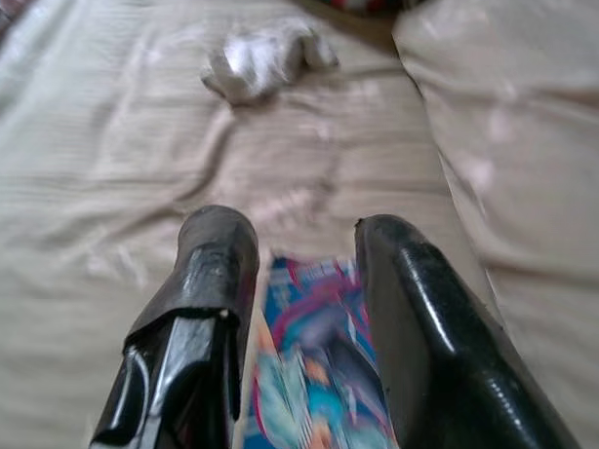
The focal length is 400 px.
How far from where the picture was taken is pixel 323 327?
326mm

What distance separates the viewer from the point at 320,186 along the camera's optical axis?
0.440m

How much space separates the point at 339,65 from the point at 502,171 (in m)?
0.321

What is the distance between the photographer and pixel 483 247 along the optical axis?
13.11 inches

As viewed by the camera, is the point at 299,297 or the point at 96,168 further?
the point at 96,168

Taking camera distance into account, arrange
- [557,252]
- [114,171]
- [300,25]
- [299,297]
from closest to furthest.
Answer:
[557,252]
[299,297]
[114,171]
[300,25]

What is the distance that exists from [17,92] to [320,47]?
1.465ft

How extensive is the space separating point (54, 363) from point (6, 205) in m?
0.214

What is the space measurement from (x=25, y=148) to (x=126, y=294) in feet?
0.910

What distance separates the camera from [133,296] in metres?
0.360

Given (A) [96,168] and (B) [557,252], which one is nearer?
(B) [557,252]

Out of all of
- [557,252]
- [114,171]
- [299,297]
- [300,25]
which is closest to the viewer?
[557,252]

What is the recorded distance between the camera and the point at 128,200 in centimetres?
43.2

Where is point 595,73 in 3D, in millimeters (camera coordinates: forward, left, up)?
(344, -264, 135)

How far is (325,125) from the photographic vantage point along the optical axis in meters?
0.500

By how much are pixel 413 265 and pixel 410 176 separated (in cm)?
38.7

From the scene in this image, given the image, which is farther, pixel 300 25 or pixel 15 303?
pixel 300 25

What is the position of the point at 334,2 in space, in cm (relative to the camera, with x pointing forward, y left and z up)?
(62.6, -5.6, 36.5)

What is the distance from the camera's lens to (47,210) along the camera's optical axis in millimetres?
425

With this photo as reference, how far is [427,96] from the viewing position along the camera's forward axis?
1.553 ft

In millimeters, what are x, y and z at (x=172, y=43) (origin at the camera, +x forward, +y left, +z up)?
(619, 207, 294)

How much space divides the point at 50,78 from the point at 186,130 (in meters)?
0.258

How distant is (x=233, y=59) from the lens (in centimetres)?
53.9
